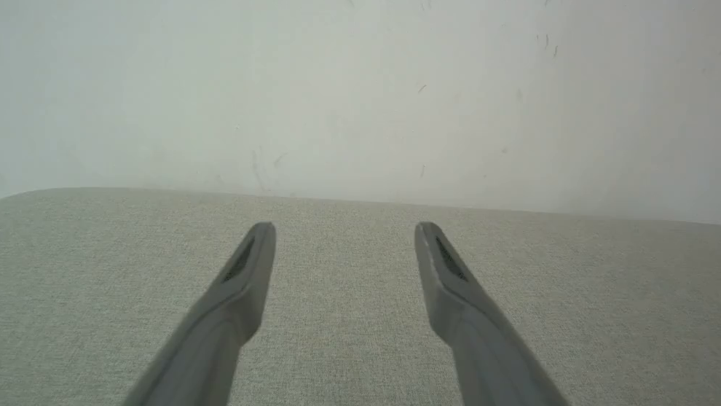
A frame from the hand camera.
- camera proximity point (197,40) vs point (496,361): point (496,361)
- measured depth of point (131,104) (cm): 49
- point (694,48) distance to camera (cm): 50
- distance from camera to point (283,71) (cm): 48
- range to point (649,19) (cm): 47
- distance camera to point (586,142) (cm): 57
